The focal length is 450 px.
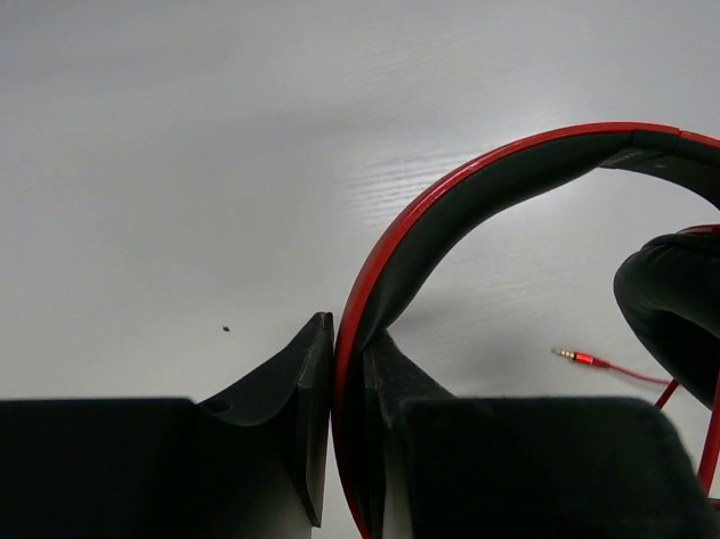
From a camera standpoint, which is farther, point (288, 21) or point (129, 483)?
point (288, 21)

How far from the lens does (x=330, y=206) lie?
31.5 centimetres

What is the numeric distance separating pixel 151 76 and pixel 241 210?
0.12 m

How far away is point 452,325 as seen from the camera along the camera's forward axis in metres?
0.31

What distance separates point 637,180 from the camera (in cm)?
31.9

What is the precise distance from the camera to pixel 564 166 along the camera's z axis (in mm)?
122

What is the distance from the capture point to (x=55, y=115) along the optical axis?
316mm

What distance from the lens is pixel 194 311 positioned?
0.31 metres

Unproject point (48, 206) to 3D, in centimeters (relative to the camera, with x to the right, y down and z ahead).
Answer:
(-21.8, -4.4, 31.2)

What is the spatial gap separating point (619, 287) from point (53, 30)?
395 millimetres

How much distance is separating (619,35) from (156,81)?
0.34 meters

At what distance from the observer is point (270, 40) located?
323 mm

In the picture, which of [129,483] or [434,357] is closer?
[129,483]

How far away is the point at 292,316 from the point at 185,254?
0.283ft

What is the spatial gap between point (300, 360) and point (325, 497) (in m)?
0.24

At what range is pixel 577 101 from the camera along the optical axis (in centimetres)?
32.3

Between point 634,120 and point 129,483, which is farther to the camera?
point 634,120

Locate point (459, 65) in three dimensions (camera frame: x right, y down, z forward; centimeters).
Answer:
(7.2, -14.8, 32.4)

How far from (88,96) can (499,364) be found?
1.138 feet

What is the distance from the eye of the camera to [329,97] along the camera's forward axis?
320mm

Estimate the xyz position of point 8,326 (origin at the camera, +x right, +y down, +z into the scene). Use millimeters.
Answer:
(-241, 39, 305)
